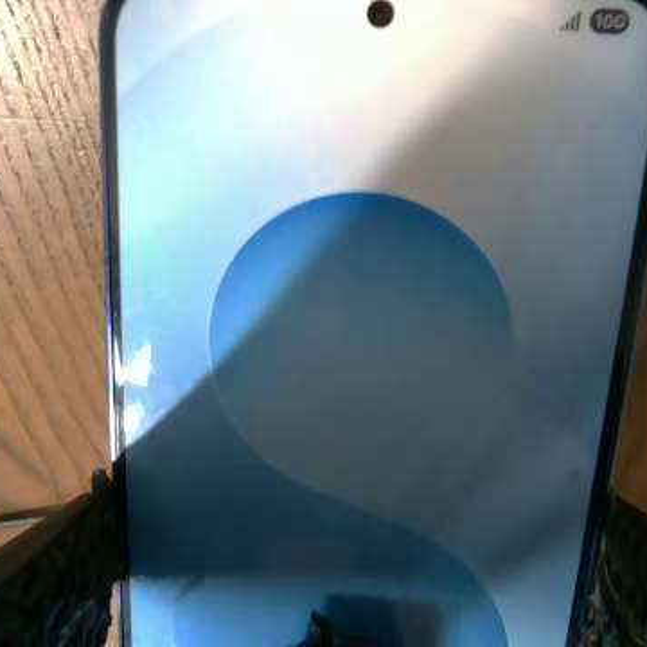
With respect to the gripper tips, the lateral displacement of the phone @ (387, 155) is 5 mm right.
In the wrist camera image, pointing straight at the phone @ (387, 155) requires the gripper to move up.
